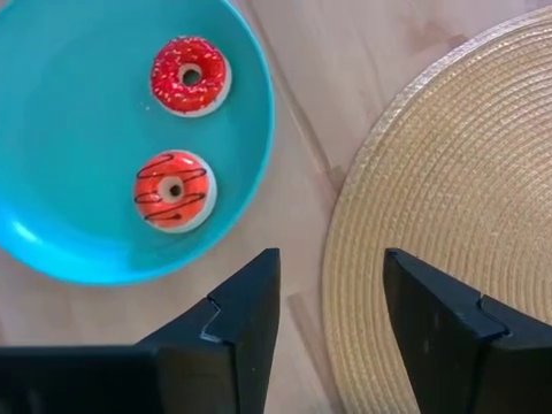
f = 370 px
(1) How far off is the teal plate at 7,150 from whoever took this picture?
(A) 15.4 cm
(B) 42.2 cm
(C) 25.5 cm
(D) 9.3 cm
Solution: C
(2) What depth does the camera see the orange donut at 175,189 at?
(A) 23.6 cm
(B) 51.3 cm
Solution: A
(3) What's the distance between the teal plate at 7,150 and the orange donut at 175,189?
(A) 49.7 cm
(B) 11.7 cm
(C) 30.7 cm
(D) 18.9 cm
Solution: B
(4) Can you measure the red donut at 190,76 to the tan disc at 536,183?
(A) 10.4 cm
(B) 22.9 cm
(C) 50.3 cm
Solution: B
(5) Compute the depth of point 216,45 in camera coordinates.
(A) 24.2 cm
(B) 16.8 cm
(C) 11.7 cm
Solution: A
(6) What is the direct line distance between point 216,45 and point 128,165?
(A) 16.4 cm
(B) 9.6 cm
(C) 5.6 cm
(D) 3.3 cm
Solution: B
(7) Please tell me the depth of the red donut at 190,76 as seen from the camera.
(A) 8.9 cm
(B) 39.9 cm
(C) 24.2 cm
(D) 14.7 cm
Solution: C
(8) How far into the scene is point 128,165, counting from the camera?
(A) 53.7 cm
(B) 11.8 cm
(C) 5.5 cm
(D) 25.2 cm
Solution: D
